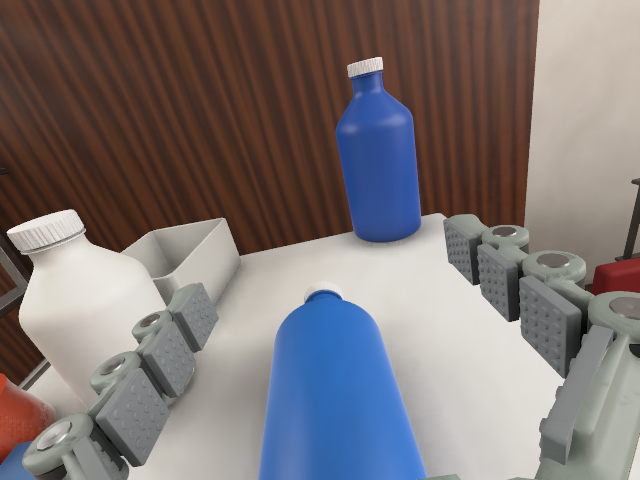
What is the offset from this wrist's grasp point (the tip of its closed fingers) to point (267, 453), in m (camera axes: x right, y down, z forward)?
(-0.030, 0.099, 0.016)

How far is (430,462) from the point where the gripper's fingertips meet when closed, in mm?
171

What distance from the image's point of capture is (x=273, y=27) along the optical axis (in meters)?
0.78

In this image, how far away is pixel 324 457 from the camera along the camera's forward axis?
143 millimetres

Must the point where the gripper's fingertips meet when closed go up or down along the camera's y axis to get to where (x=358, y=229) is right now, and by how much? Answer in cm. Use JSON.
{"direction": "up", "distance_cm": 3.3}

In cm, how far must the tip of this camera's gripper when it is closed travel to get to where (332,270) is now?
32.5

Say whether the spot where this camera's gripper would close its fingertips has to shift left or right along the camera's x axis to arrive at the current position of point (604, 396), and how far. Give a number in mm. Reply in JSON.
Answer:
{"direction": "right", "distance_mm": 48}

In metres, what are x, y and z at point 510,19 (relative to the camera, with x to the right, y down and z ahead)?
(0.487, -0.564, 0.790)

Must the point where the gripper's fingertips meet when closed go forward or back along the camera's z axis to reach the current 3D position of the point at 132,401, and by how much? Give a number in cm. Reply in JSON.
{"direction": "back", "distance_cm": 5.6}

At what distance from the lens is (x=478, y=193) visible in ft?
3.22

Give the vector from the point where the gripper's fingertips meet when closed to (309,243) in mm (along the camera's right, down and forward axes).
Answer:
(-22, -9, 427)

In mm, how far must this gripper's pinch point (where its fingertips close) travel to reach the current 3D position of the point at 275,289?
322

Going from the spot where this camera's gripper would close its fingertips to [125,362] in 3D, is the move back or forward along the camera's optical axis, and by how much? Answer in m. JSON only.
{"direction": "back", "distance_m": 0.046}

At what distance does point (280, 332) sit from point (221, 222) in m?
0.31

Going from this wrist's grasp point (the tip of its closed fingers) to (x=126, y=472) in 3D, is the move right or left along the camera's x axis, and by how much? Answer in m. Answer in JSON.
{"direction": "left", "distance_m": 0.059}

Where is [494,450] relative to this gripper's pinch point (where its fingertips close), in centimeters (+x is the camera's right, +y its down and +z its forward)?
(11.8, 13.0, 6.4)

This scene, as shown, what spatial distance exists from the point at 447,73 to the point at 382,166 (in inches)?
22.57

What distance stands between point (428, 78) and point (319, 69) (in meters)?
0.30

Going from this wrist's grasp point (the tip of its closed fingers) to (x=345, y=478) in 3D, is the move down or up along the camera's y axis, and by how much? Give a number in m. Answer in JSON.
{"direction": "down", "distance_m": 0.088}

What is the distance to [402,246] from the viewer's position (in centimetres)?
49.1
